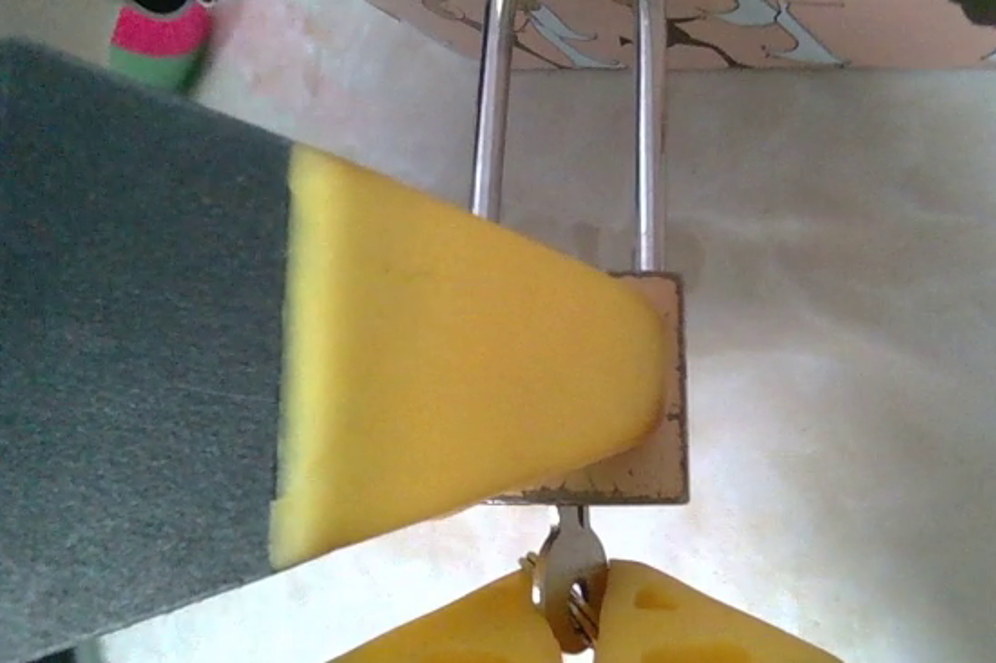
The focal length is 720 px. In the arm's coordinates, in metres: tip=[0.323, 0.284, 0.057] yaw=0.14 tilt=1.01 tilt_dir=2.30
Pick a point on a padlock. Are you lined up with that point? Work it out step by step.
Padlock: at (645, 475)
Spot straight below the gripper: (571, 606)
Error right in the image: about 0.021 m
Error up in the image: about 0.014 m
Image right, in the arm's axes = (cos(yaw), sin(yaw)) = (cos(0.14), sin(0.14)) = (0.990, 0.140)
Image up, in the arm's axes = (-sin(yaw), cos(yaw)) = (-0.140, 0.990)
Move = error right * image right + error up * image up = 0.021 * (0.990, 0.140) + 0.014 * (-0.140, 0.990) = (0.019, 0.017) m
Target = tip + move = (0.323, 0.284) + (0.019, 0.017) = (0.342, 0.301) m
Length of the move = sqrt(0.019^2 + 0.017^2) = 0.025 m
Lined up (within 0.02 m)? 0.025 >= 0.02, so no
